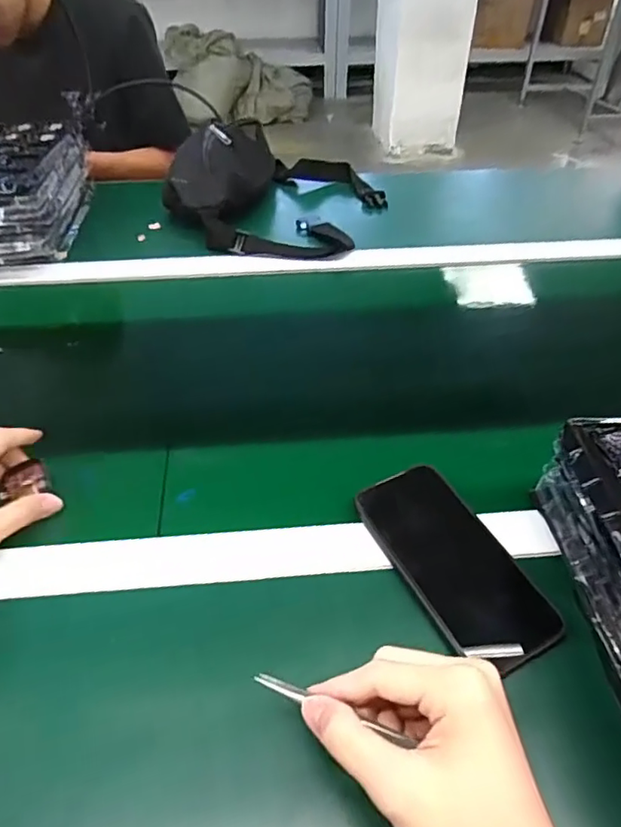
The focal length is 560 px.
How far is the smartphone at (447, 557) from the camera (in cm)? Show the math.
Opposite edges: (381, 481), (530, 660)
Physical size parallel to the image plane ≈ 17.0 cm
Size in pixels = √((530 − 381)² + (660 − 481)²) = 233 px
Distance = focal length × physical size ÷ size in pixels = 560 × 17.0 ÷ 233 = 40.9 cm
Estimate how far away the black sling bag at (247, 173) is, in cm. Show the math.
Opposite edges: (173, 161), (354, 245)
Physical size parallel to the image plane ≈ 29.6 cm
Size in pixels = √((354 − 173)² + (245 − 161)²) = 200 px
Distance = focal length × physical size ÷ size in pixels = 560 × 29.6 ÷ 200 = 82.9 cm
